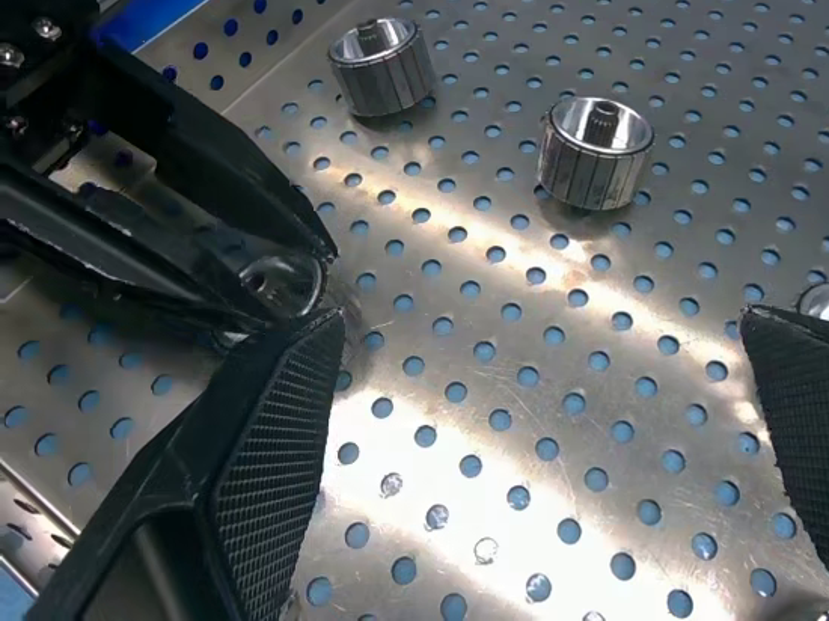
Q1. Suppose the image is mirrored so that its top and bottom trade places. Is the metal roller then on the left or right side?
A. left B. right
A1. B

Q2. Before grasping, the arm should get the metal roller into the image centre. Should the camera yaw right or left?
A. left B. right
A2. B

